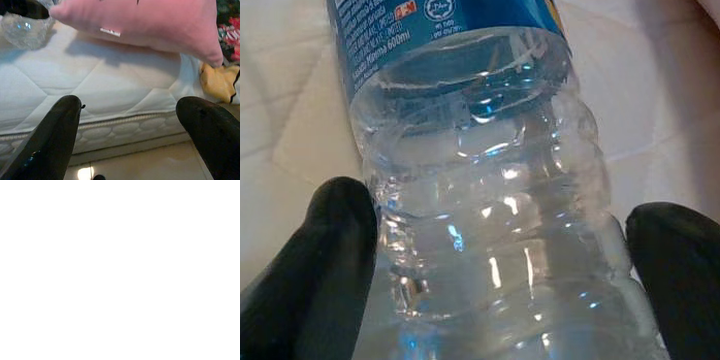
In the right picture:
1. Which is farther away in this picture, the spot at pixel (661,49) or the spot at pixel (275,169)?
spot at pixel (661,49)
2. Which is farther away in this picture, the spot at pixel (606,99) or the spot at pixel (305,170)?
spot at pixel (606,99)
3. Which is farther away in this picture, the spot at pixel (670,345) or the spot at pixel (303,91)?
spot at pixel (303,91)
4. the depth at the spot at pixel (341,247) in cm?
7.6
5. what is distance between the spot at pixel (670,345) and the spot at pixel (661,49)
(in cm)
13.1
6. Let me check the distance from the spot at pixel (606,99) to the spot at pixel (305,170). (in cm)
11.0
